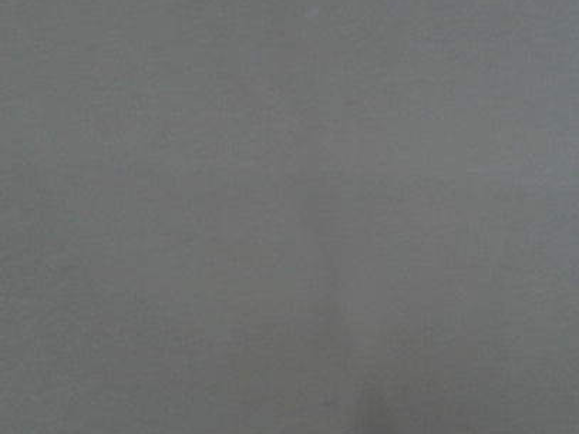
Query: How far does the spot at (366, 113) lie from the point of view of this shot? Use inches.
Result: Depth: 6 inches.
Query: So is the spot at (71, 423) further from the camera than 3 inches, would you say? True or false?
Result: true
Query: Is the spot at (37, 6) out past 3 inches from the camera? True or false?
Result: true
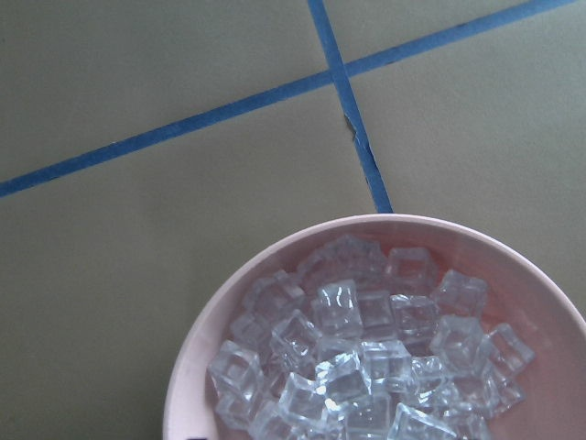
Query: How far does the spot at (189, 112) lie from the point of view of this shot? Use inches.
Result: Depth: 12 inches.
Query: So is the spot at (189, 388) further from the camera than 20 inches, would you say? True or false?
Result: false
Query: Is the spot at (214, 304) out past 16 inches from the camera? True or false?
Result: false
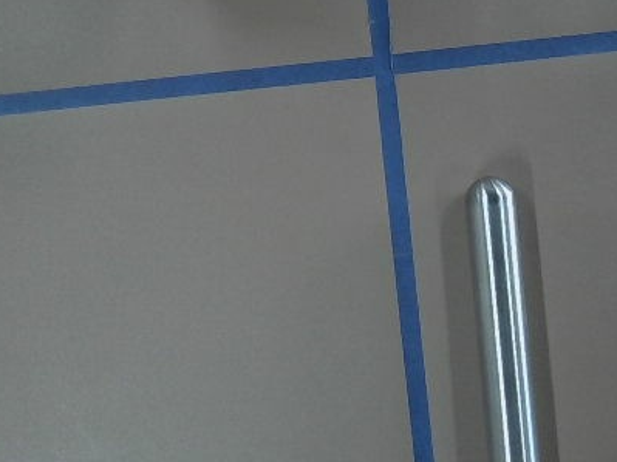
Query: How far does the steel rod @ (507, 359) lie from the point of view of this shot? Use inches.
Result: Depth: 13 inches.
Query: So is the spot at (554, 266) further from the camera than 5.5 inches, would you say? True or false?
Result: true
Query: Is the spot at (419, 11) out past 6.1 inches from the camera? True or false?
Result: true
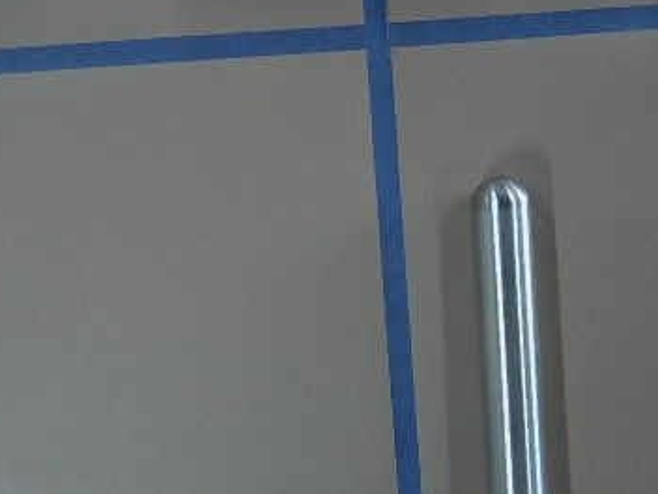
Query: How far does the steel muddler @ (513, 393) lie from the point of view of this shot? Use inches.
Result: Depth: 14 inches.
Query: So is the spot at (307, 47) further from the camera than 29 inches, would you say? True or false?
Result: false
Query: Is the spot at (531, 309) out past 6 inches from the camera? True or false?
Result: true
